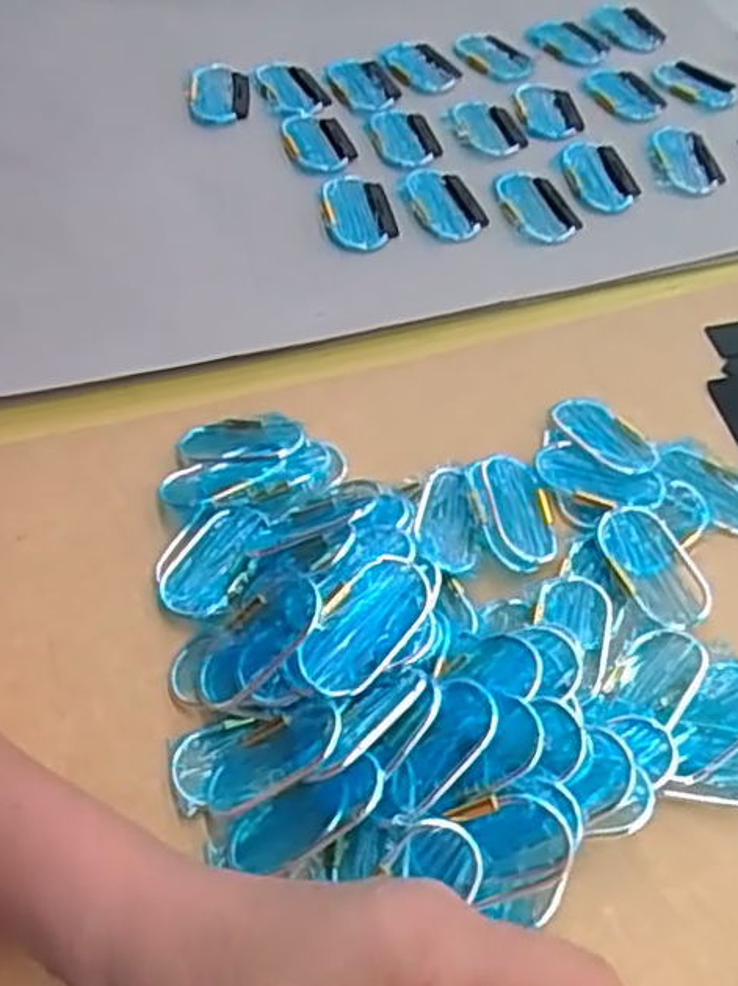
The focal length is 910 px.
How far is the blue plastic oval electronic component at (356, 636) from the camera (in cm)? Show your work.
Opposite edges: (413, 562), (315, 692)
Actual size ≈ 6.0 cm
Size in pixels = sqrt((413 - 315)^2 + (692 - 562)^2) = 163 px
Depth = focal length * actual size / size in pixels = 910 * 6.0 / 163 = 33.5 cm
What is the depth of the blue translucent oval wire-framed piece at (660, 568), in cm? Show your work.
Opposite edges: (611, 510), (694, 626)
Actual size ≈ 6.1 cm
Size in pixels = sqrt((694 - 611)^2 + (626 - 510)^2) = 143 px
Depth = focal length * actual size / size in pixels = 910 * 6.1 / 143 = 38.8 cm
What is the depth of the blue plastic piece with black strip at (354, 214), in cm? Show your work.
Opposite edges: (321, 214), (394, 214)
Actual size ≈ 4.1 cm
Size in pixels = 394 - 321 = 73 px
Depth = focal length * actual size / size in pixels = 910 * 4.1 / 73 = 51.1 cm
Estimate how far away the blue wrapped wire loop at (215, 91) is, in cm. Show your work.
Opposite edges: (187, 96), (250, 95)
Actual size ≈ 4.0 cm
Size in pixels = sqrt((250 - 187)^2 + (96 - 95)^2) = 63 px
Depth = focal length * actual size / size in pixels = 910 * 4.0 / 63 = 57.8 cm
